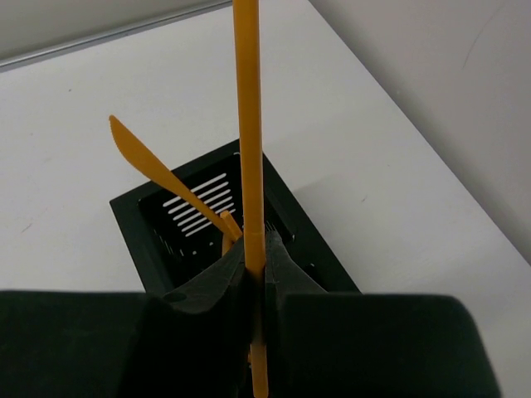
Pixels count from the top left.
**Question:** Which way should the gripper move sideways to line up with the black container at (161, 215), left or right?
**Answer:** left

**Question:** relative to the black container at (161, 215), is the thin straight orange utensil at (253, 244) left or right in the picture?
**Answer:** right

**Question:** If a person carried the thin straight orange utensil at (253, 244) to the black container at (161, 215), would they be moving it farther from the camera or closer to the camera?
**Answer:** farther

